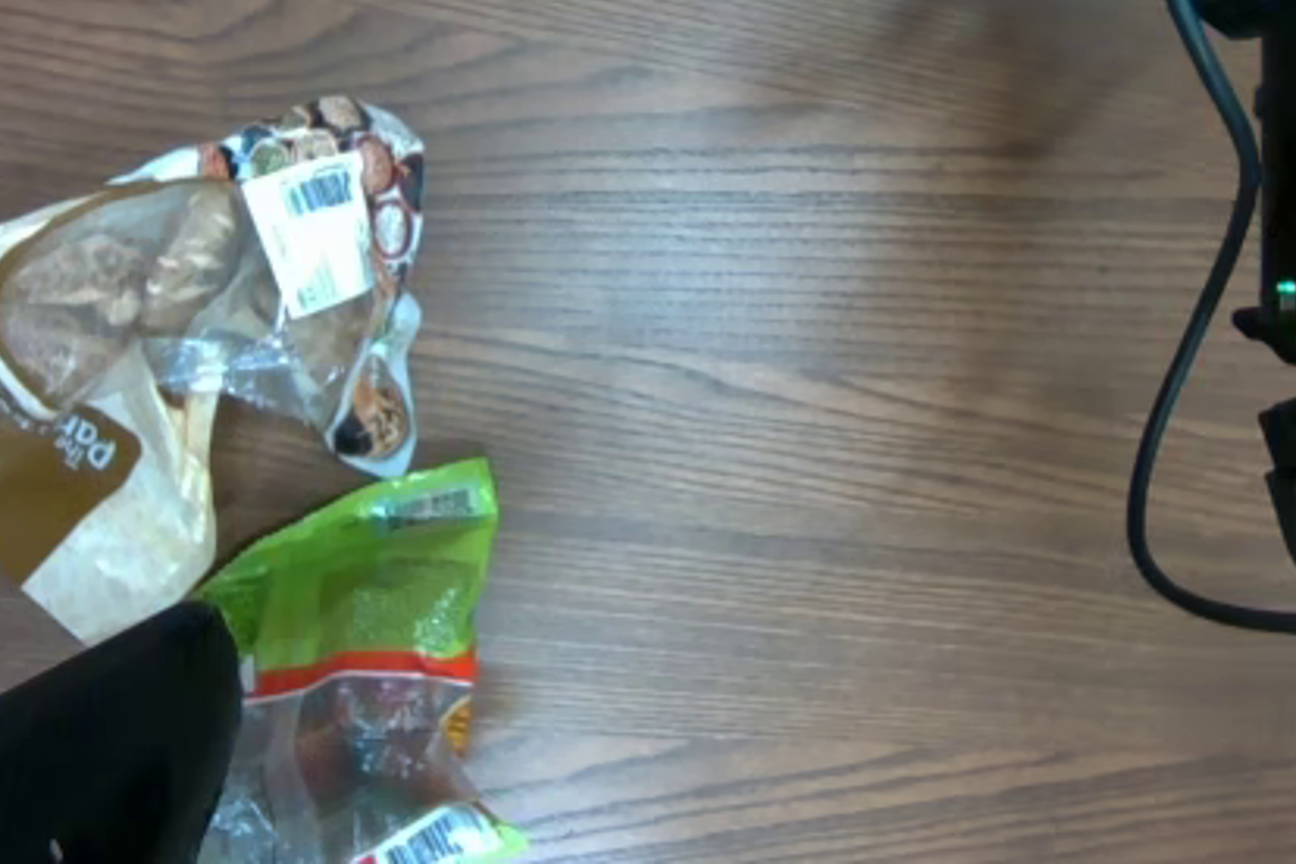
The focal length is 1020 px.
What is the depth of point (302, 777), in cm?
34.3
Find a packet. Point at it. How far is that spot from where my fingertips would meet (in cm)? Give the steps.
Where the fingertips would meet: at (748, 665), depth ≈ 9.5 cm
Packet: at (7, 364), depth ≈ 33.5 cm
Ahead = object depth − fingertip depth = 33.5 − 9.5 = 24.0 cm
Right of the fingertips ≈ -24.9 cm
Down from the fingertips ≈ -1.4 cm
Total distance = √(ahead² + right² + down²) = √(24.0² + (-24.9)² + (-1.4)²) = 34.6 cm
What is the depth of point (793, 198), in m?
0.45
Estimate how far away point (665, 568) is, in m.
0.43
